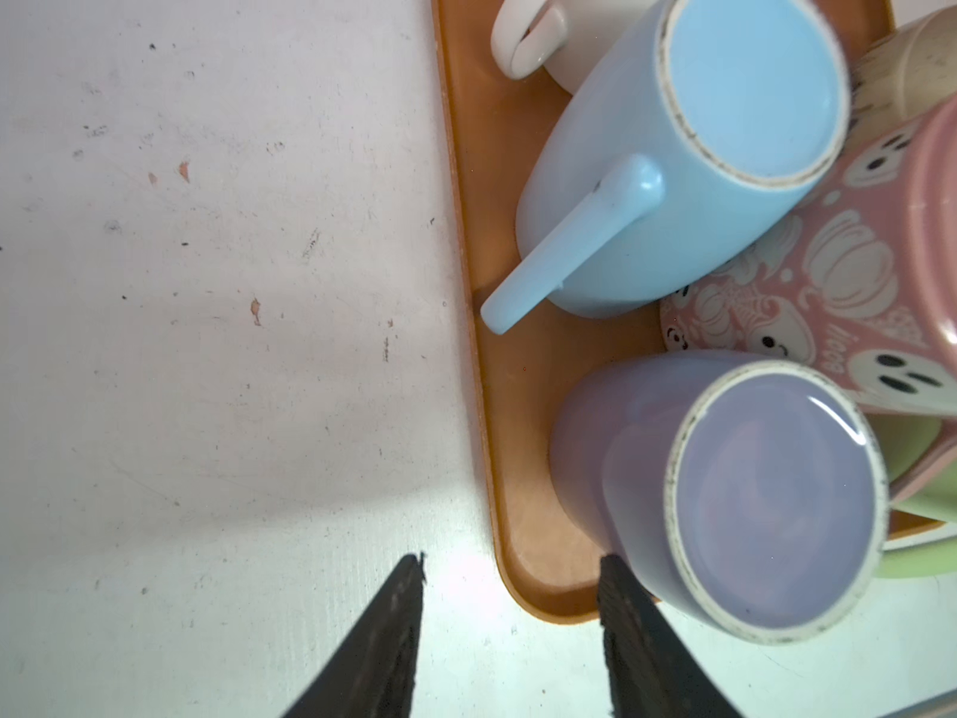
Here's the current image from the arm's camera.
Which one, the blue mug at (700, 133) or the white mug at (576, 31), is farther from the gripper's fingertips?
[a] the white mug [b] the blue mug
[a]

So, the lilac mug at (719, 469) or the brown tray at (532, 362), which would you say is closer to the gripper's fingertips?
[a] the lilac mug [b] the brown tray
[a]

